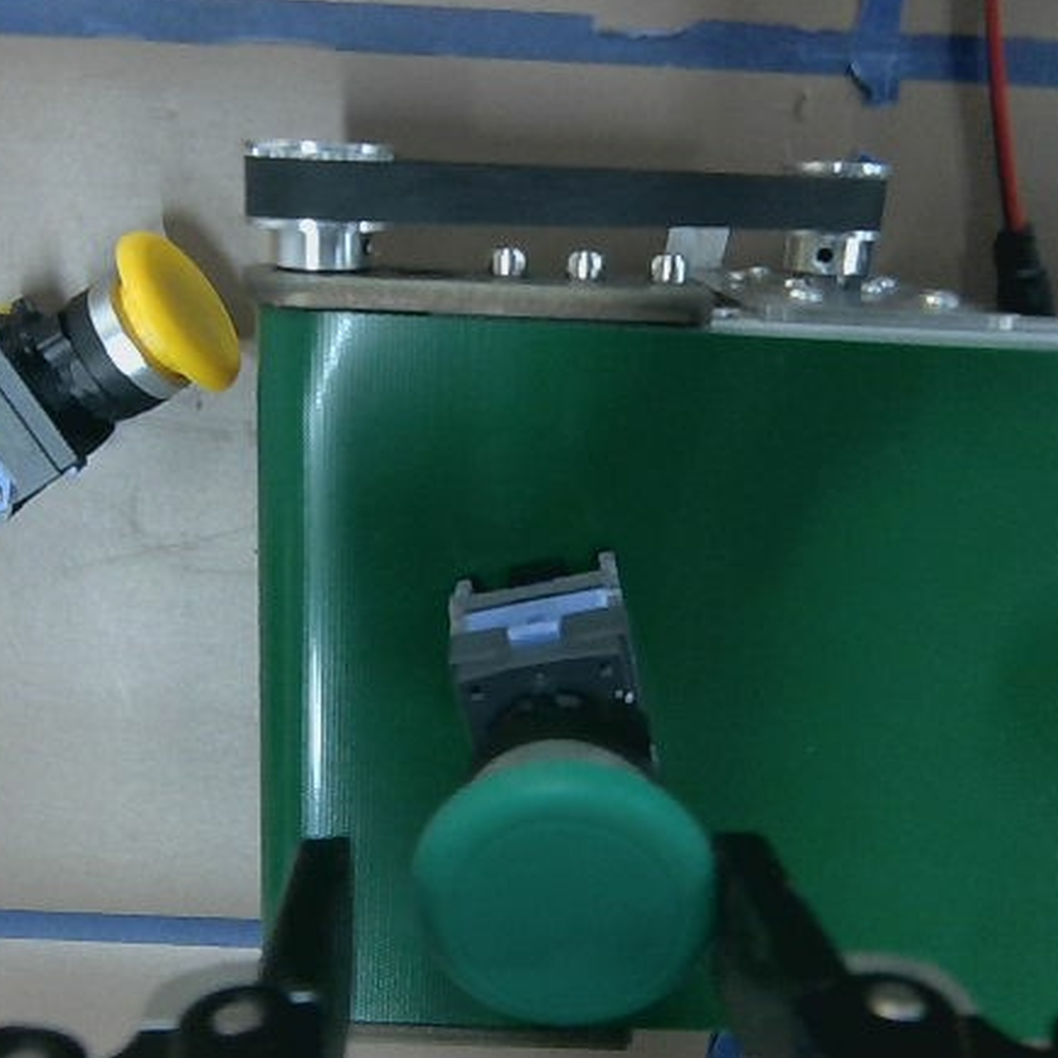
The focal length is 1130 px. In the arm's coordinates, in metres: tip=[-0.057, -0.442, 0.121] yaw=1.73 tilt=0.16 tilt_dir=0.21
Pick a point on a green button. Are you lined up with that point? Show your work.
Green button: pixel (560, 871)
Going straight down, the gripper lands at: (527, 897)
Error right in the picture ≈ 0.004 m
Error up in the picture ≈ 0.016 m
Picture right, in the arm's axes = (cos(yaw), sin(yaw)) = (cos(1.73), sin(1.73)) = (-0.159, 0.987)
Picture up, in the arm's axes = (-sin(yaw), cos(yaw)) = (-0.987, -0.159)
Move = error right * picture right + error up * picture up = 0.004 * (-0.159, 0.987) + 0.016 * (-0.987, -0.159) = (-0.016, 0.001) m
Goal = tip + move = (-0.057, -0.442) + (-0.016, 0.001) = (-0.073, -0.441) m
Length of the move = sqrt((-0.016)^2 + 0.001^2) = 0.016 m
Lined up (within 0.02 m)? 0.016 < 0.02, so yes
